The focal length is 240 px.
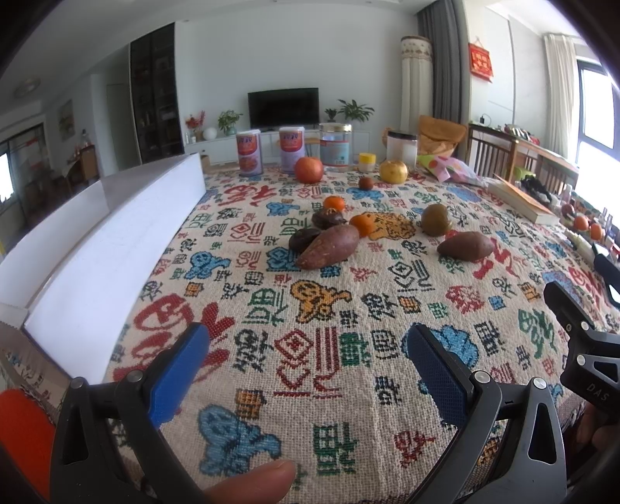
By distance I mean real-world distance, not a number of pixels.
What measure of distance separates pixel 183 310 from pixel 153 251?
114 millimetres

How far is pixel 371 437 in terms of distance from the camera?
0.386 ft

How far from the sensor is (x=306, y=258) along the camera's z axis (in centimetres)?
25.9

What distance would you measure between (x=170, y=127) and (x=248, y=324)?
3.367 m

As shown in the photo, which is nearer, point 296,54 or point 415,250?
point 415,250

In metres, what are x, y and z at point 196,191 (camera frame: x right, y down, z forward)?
(-0.220, -0.130, 0.432)

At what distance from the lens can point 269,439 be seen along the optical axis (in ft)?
0.395

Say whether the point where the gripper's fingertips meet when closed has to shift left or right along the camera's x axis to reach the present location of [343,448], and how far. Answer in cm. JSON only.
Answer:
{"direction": "right", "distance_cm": 2.3}

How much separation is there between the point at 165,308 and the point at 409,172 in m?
0.619

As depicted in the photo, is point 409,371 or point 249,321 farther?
point 249,321

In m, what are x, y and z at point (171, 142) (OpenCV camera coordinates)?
(-1.817, -1.541, 2.593)

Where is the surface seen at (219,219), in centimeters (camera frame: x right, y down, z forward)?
(-14.6, -6.2, 38.2)

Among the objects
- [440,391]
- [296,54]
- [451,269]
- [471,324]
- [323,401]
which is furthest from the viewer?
[296,54]

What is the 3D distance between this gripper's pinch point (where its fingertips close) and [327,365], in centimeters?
6.3

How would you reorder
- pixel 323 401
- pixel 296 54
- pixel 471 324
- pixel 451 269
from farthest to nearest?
pixel 296 54
pixel 451 269
pixel 471 324
pixel 323 401

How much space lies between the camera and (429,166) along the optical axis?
1.812ft

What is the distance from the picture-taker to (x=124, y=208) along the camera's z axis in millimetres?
207

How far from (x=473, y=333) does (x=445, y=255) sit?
127mm

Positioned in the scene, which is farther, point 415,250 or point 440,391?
point 415,250

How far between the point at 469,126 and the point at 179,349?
2723 mm

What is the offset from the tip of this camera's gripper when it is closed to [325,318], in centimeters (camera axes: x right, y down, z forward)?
(1.7, 2.0, 7.7)

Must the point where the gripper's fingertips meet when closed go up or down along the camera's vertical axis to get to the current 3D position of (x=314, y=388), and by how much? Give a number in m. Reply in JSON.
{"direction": "down", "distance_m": 0.060}

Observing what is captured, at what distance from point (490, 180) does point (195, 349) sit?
91.1cm

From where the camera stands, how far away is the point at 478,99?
1.587 metres

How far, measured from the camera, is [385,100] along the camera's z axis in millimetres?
2399

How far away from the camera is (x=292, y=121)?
2.602 metres

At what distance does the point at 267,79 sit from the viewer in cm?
230.0
